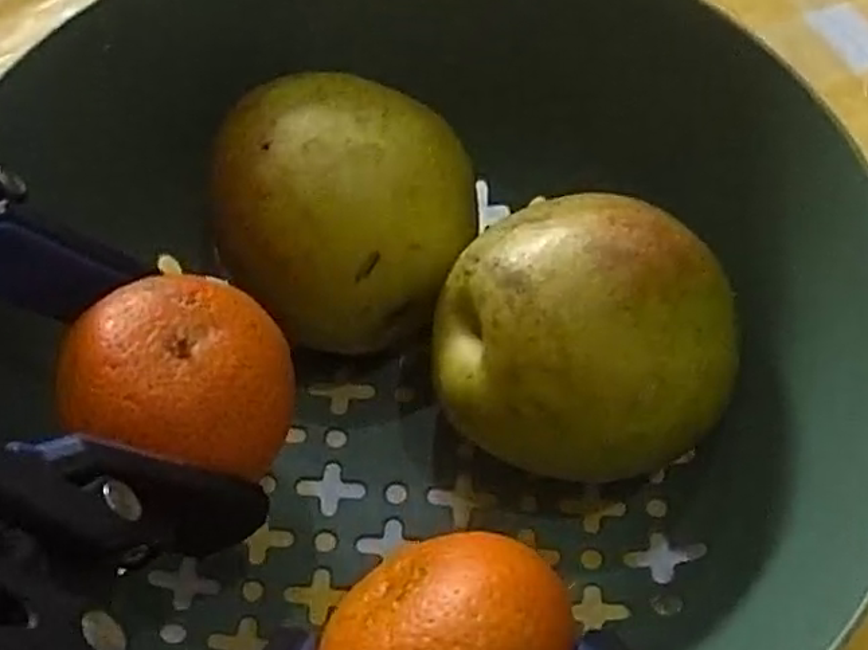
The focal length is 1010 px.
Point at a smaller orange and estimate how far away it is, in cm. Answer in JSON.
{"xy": [175, 368], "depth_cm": 17.7}
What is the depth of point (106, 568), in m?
0.141
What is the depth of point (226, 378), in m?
0.181
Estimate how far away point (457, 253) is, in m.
0.226
